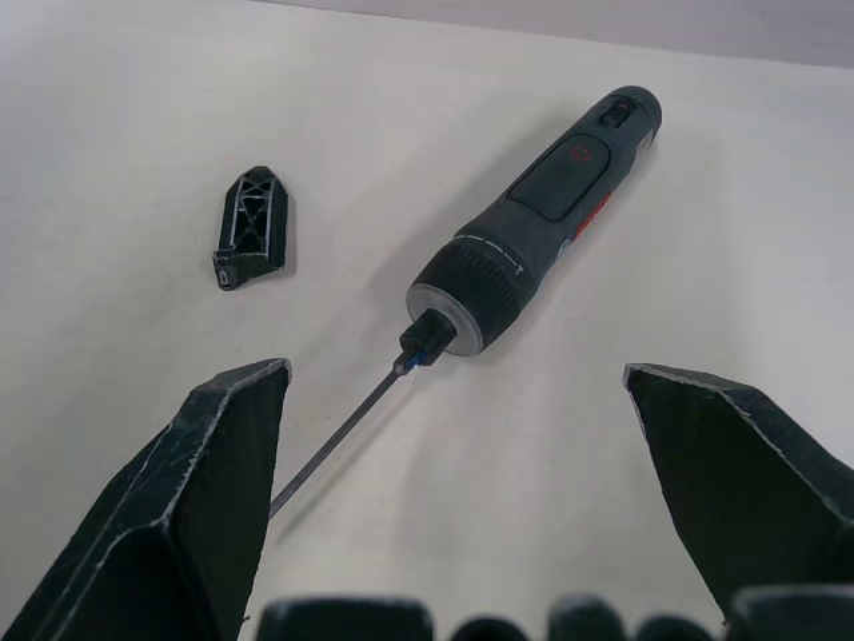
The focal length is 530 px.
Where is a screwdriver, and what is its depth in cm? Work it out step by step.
Position in the image: (482, 279)
Edges: (423, 268), (494, 340)
Span in pixels = √((494 − 423)² + (340 − 268)²) = 101 px
Real span ≈ 3.6 cm
Depth = focal length × real span / span in pixels = 530 × 3.6 / 101 = 18.9 cm
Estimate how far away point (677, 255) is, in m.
0.22
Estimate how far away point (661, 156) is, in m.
0.25
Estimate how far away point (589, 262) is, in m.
0.21
